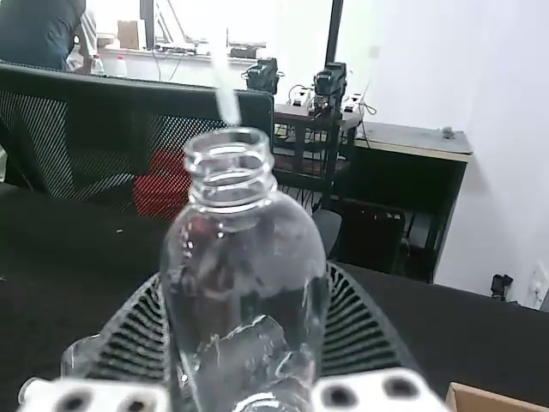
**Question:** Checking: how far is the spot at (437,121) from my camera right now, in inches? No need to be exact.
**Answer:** 81 inches.

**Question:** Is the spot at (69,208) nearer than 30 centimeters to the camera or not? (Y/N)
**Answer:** N.

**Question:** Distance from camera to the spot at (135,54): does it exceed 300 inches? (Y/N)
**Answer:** N.

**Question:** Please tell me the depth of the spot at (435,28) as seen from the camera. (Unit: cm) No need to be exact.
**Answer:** 194 centimeters.

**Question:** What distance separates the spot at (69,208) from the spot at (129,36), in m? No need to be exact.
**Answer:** 2.55 meters.

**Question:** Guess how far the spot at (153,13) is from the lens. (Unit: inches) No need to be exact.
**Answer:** 105 inches.

